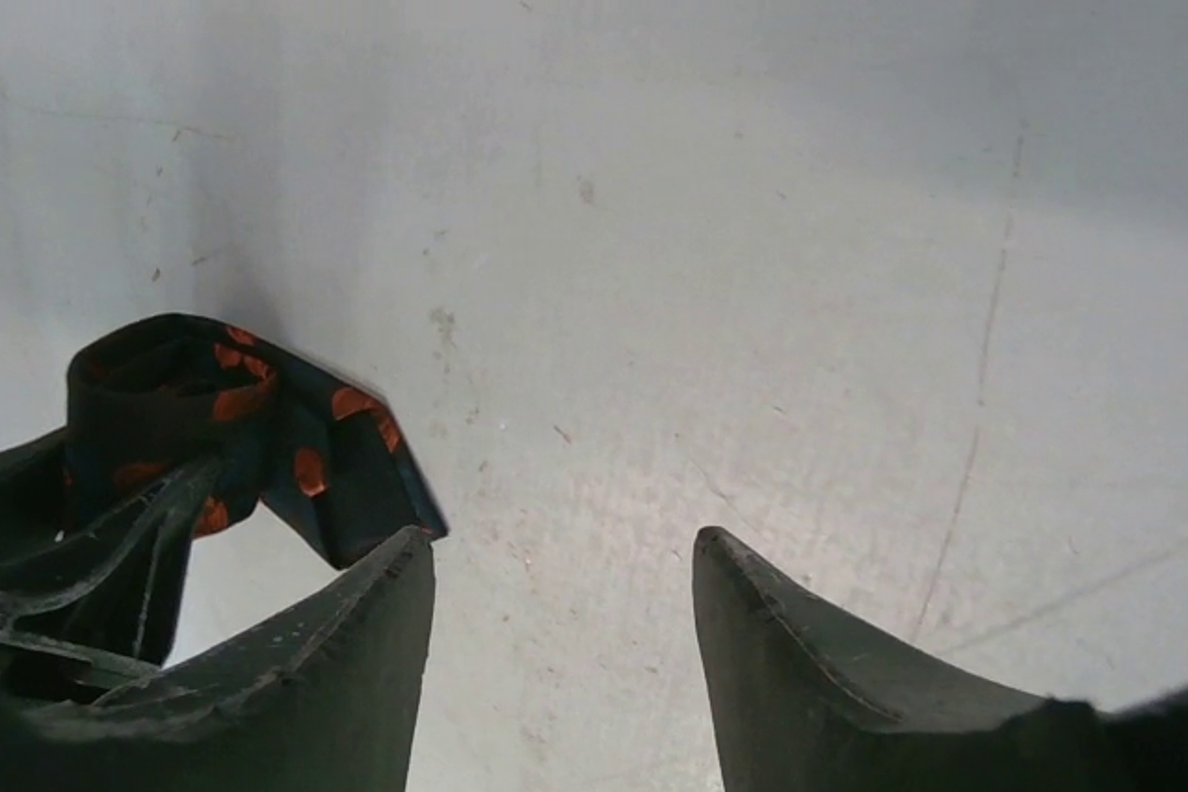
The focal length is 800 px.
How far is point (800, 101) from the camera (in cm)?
19.8
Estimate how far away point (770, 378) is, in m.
0.23
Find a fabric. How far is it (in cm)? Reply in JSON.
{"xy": [186, 389], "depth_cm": 29.3}
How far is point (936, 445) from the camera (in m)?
0.21
